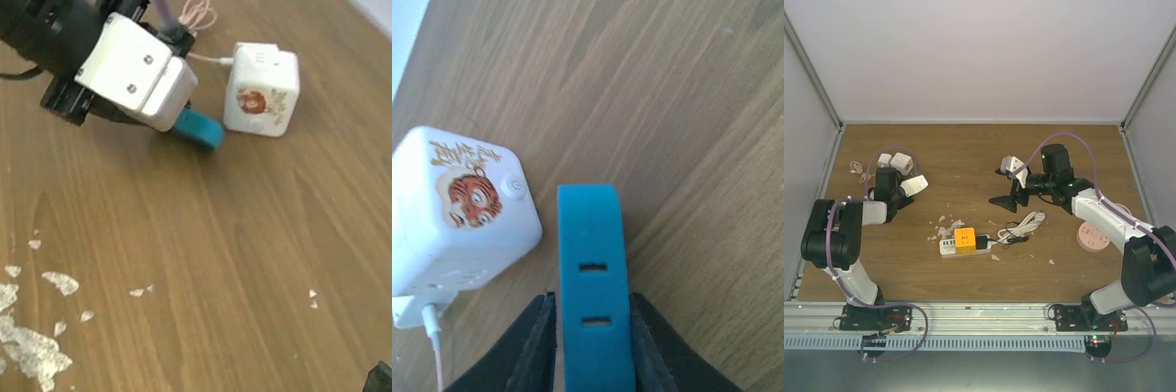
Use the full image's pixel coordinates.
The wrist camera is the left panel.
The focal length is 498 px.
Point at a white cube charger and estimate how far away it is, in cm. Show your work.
Pixel: (263, 88)
Opposite edges: (260, 43), (260, 135)
Span in pixels = 135 − 43 = 92 px
Physical span ≈ 8.2 cm
Distance = focal length × physical span / span in pixels = 498 × 8.2 / 92 = 44.4 cm
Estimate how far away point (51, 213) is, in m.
0.383
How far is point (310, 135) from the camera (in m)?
0.462
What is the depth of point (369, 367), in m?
0.315
